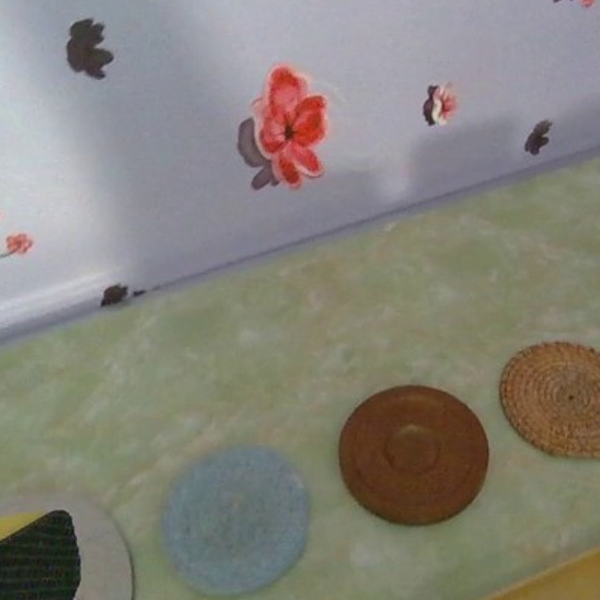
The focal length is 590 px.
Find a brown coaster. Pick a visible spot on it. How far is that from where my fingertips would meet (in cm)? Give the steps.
Where the fingertips would meet: at (359, 507), depth ~ 9.5 cm
Brown coaster: at (415, 451), depth ~ 43.3 cm
Forward = object depth - fingertip depth = 43.3 - 9.5 = 33.8 cm
Right of the fingertips ~ 4.5 cm
Down from the fingertips ~ 6.5 cm
Total distance = sqrt(forward**2 + right**2 + down**2) = sqrt(33.8**2 + 4.5**2 + 6.5**2) = 34.7 cm
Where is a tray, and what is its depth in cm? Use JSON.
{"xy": [596, 594], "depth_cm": 36.2}
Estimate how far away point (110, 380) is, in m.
0.505
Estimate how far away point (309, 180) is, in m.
0.586
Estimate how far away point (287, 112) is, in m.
0.528
